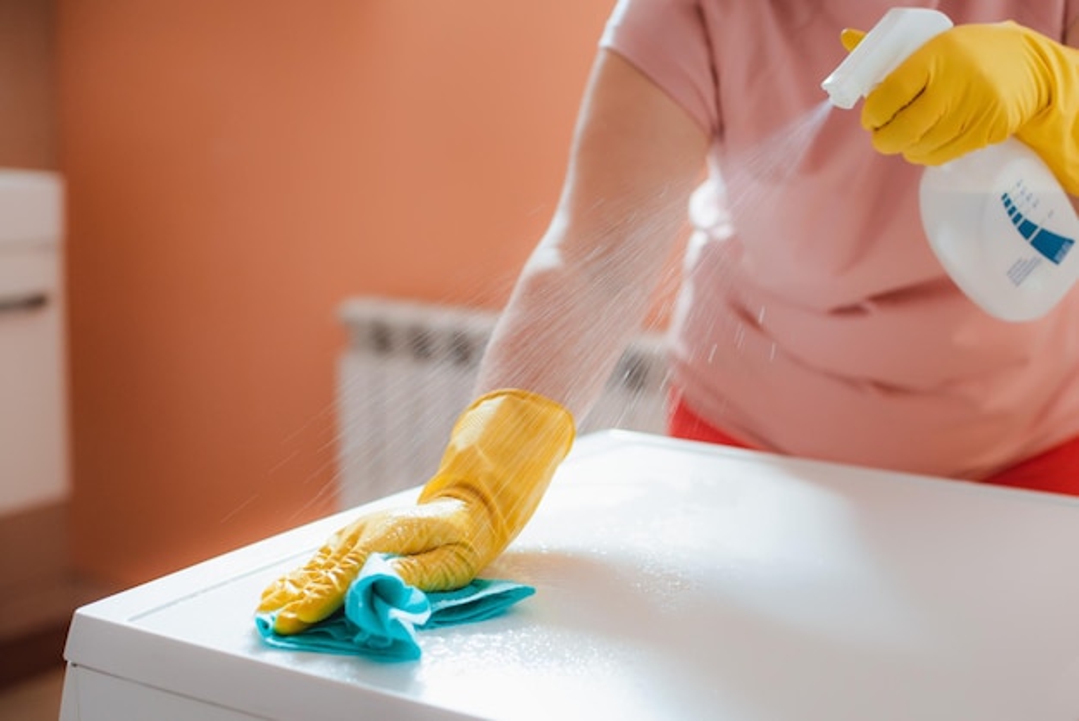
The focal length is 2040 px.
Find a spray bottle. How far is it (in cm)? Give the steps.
Position in the image: (978, 194)
Opposite edges: (871, 31), (1054, 304)
Size in pixels = √((1054 - 871)² + (304 - 31)²) = 329 px
True size ≈ 24.6 cm
Distance = focal length · true size / size in pixels = 2040 · 24.6 / 329 = 152.5 cm
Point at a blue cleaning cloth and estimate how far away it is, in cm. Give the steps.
Position in the image: (393, 613)
Opposite edges: (262, 637), (535, 592)
Size in pixels = √((535 - 262)² + (637 - 592)²) = 277 px
True size ≈ 17.6 cm
Distance = focal length · true size / size in pixels = 2040 · 17.6 / 277 = 129.6 cm
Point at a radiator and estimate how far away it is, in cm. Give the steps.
Position in the image: (435, 388)
Opposite edges: (338, 399), (666, 375)
Size in pixels = √((666 - 338)² + (399 - 375)²) = 329 px
True size ≈ 51.1 cm
Distance = focal length · true size / size in pixels = 2040 · 51.1 / 329 = 316.9 cm
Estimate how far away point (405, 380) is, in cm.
319.8
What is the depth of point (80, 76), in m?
3.762
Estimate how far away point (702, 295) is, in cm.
189.5
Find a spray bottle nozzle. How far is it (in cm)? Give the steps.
Position in the image: (881, 52)
Opposite edges: (829, 97), (936, 11)
Size in pixels = √((936 - 829)² + (97 - 11)²) = 137 px
True size ≈ 9.8 cm
Distance = focal length · true size / size in pixels = 2040 · 9.8 / 137 = 145.9 cm
